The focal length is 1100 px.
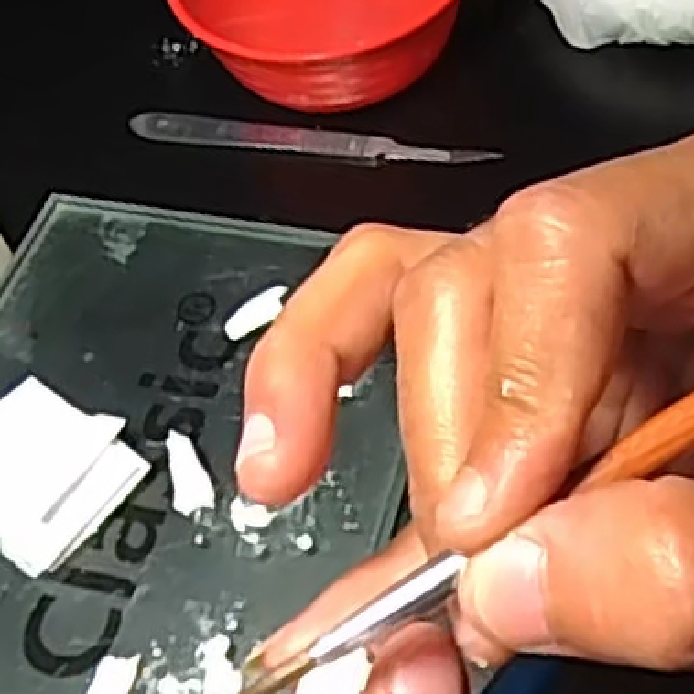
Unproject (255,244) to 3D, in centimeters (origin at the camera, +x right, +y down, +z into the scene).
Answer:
(-3.0, -3.5, 37.4)

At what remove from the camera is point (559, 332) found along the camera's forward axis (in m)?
0.153

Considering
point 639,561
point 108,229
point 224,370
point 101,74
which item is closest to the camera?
point 639,561

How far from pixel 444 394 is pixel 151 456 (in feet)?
0.580

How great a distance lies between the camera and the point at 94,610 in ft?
1.030

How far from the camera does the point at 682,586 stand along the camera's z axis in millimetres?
138

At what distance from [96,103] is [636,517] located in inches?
18.31

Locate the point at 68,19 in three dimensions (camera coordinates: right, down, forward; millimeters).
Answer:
(-139, -164, 547)

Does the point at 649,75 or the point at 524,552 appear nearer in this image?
the point at 524,552

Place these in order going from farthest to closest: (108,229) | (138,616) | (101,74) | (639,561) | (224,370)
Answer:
1. (101,74)
2. (108,229)
3. (224,370)
4. (138,616)
5. (639,561)

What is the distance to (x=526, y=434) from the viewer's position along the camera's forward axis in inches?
6.07

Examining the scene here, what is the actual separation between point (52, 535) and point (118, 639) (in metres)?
0.033

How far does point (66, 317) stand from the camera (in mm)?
370

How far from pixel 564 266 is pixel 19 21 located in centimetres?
46.0

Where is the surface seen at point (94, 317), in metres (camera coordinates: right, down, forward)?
(-0.080, -0.011, 0.369)

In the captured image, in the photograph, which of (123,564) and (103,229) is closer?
(123,564)

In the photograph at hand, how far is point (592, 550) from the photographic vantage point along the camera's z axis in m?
0.147

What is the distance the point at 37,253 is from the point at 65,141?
0.192m

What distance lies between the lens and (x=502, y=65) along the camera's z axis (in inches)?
16.68

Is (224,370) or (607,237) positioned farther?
(224,370)

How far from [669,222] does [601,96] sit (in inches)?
11.11

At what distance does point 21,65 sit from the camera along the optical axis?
545 millimetres

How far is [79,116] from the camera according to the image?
0.557 m
